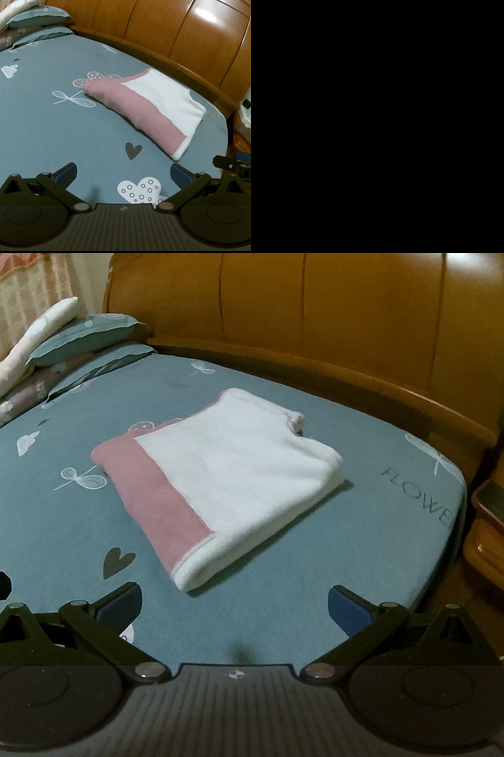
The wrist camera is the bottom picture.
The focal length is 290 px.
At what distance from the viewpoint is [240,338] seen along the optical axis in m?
0.60

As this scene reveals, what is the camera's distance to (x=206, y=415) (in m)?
0.40

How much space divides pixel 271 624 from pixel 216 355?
0.68m

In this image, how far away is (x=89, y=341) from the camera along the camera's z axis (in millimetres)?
798

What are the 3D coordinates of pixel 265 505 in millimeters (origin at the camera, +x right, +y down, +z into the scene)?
(13, 0, 276)

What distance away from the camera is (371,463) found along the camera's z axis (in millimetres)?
388

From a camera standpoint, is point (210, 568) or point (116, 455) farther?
point (116, 455)

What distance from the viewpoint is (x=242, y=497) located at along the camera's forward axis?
0.929 ft

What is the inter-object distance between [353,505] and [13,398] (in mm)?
1124

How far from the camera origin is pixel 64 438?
543 mm

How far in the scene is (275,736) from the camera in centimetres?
3.8

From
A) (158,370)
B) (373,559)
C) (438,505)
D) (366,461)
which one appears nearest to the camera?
(373,559)

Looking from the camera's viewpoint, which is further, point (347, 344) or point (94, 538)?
point (347, 344)

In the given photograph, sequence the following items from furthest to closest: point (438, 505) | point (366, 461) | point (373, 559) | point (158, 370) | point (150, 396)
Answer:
point (158, 370) → point (150, 396) → point (366, 461) → point (438, 505) → point (373, 559)

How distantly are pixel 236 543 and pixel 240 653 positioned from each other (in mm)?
99

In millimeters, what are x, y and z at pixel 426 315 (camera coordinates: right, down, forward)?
(240, -260, 276)

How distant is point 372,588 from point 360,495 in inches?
5.08

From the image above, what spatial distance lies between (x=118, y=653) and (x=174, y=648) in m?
0.20

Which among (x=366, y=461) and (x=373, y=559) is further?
(x=366, y=461)

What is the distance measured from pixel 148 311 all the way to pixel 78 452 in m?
0.75

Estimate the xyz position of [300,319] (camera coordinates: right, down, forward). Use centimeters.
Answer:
(9.4, -34.6, 45.4)

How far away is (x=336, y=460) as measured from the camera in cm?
29.8

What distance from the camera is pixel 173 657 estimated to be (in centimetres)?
22.5
